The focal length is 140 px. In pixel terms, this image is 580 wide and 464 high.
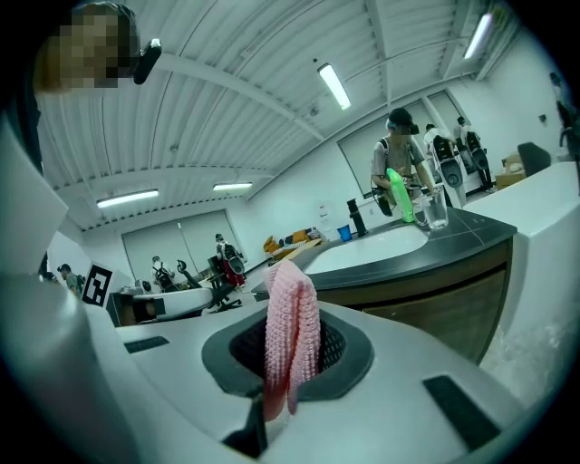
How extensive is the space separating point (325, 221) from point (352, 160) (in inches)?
72.34

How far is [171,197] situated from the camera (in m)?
2.881

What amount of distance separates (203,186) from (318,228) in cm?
353.4

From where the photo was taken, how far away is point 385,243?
1.354 feet

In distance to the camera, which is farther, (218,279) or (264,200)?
(264,200)

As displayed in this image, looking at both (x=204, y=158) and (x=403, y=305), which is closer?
(x=403, y=305)

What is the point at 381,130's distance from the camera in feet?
8.625

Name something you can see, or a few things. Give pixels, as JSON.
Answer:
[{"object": "pink cloth", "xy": [292, 337]}, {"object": "brown cabinet doors", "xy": [444, 303]}]

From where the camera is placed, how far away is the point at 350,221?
11.733ft

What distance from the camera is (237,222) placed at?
4.886m

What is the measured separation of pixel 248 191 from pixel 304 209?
2411 mm

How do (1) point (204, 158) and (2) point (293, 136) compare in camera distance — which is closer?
(1) point (204, 158)

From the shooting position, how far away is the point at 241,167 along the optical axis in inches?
130.79

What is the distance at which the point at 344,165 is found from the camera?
10.963 feet

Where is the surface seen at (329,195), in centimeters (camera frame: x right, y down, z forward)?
(109.6, -101.5, 373.6)

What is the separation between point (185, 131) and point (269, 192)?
11.022 feet

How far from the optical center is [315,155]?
3659mm

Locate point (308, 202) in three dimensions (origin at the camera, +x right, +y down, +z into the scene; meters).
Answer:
(0.543, -0.871, 4.105)
